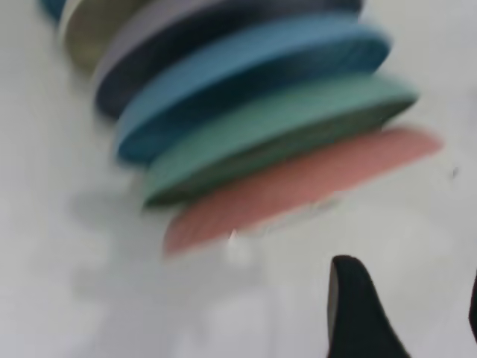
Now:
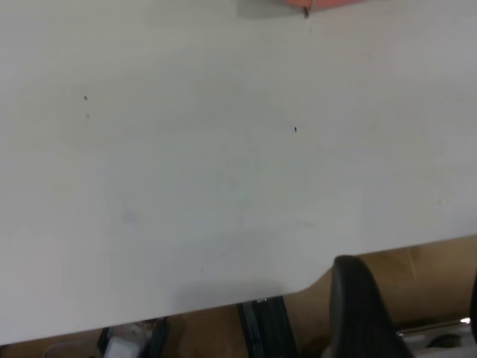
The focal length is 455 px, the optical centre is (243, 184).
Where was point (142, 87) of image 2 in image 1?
out of view
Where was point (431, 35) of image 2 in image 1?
[354, 255]
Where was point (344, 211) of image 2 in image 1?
out of view
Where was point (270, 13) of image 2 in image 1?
[177, 254]
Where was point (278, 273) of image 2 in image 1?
out of view
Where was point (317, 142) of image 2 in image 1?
out of view
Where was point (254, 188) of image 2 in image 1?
out of view
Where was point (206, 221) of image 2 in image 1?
out of view
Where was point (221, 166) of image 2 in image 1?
out of view
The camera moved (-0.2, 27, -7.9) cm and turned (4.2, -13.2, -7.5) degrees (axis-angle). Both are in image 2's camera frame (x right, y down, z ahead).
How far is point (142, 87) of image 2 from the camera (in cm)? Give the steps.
Same point in image 1: out of view, so can't triangulate
Depth by eye ≈ 47.4 cm
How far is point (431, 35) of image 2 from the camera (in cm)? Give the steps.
Same point in image 1: (354, 255)
Lens distortion: small
Corrected for the turn = (354, 255) rotated by (-4.2, 13.2, 7.5) degrees = (462, 320)
Shift in y = 320 − 35 = 285 px
Pixels from centre = 320 − 184 = 136 px
Depth = (focal length × move down − pixels from centre × move ahead) / shift = (455 × 27 − 136 × (-7.9)) / 285 = (12285 − (-1074.4)) / 285 = 13359.4 / 285 = 46.9 cm
